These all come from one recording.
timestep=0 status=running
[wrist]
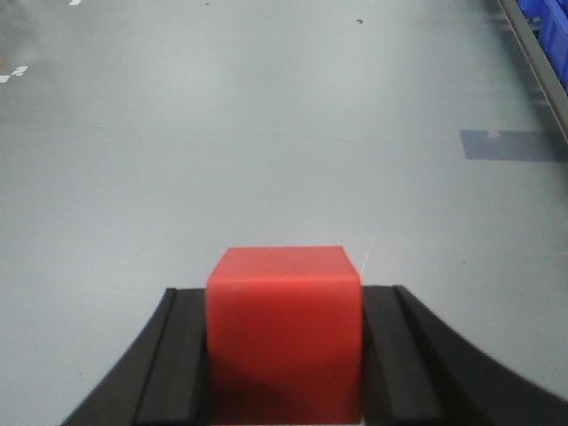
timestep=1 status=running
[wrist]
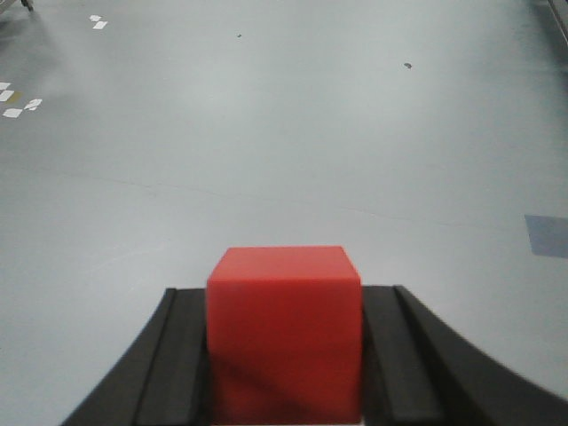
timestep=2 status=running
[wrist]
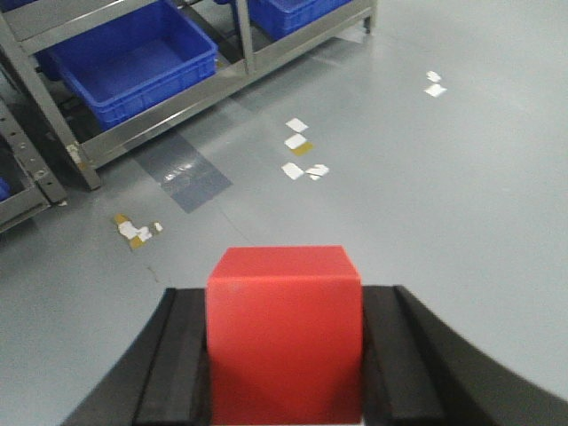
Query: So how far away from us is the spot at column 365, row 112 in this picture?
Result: 155.1 cm
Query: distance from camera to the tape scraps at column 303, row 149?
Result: 147.3 cm
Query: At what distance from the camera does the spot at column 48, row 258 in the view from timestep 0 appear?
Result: 131.6 cm
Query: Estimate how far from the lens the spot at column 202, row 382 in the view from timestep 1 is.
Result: 7.9 cm
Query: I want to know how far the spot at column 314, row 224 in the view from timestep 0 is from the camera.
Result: 133.8 cm
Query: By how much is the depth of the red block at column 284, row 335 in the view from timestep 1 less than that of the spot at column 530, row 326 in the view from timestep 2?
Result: 102.0 cm
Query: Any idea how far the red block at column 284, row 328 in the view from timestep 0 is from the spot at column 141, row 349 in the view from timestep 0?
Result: 2.8 cm
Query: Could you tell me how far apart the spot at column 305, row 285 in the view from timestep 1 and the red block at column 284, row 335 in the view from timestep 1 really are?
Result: 1.1 cm
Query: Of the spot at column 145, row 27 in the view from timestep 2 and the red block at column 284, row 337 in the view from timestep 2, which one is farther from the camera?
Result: The spot at column 145, row 27 in the view from timestep 2
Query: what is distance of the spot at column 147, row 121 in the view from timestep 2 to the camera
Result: 137.6 cm
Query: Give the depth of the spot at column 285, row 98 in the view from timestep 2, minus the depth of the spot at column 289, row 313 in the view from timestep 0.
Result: 161.7 cm
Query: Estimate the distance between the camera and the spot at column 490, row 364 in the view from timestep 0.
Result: 7.5 cm
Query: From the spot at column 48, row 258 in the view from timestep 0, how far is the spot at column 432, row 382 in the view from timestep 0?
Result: 144.3 cm
